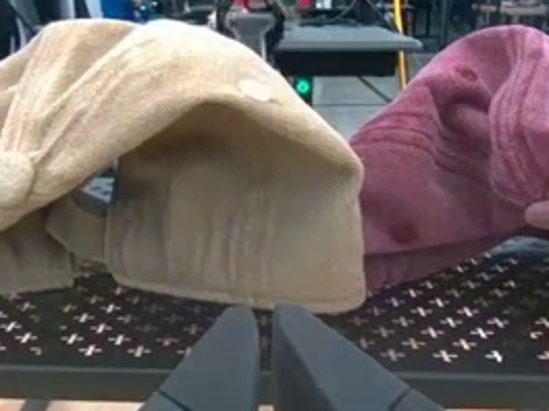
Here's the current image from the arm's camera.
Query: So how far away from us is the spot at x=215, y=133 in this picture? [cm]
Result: around 19.8 cm
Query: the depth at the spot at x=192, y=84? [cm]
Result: around 17.3 cm
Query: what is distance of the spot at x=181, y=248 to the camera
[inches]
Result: around 8.6 in
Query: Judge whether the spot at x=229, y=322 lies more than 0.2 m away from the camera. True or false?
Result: false
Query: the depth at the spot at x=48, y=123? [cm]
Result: around 19.0 cm
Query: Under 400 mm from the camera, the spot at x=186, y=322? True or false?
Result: true
